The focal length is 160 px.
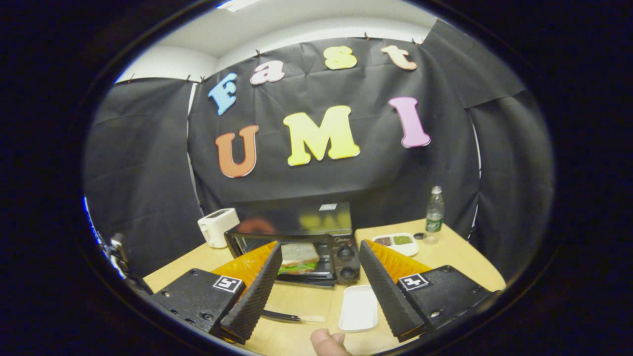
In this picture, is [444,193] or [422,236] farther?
[444,193]

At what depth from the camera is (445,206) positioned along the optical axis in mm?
669

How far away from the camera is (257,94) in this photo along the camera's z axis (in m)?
0.785

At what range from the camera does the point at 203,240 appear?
886mm

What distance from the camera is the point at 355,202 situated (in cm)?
75.4

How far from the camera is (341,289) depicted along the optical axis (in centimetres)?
29.8

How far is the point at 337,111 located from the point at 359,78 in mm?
278

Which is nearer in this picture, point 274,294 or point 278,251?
point 278,251

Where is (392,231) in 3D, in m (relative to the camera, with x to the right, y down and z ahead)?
(0.324, 0.247, 0.609)

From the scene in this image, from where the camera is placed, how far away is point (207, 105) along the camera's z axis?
856 millimetres

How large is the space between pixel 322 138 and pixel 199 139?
3.068 feet

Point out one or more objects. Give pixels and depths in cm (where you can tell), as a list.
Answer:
- sauce dish [395,244]: 48.5 cm
- clear plastic bottle [434,209]

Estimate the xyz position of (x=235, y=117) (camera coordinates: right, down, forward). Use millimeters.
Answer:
(-521, -458, 834)

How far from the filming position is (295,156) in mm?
792

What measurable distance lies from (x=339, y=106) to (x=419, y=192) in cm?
64.7

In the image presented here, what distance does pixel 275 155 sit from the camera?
0.811 m

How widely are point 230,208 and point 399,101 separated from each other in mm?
1217

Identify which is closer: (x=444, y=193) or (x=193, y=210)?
(x=444, y=193)
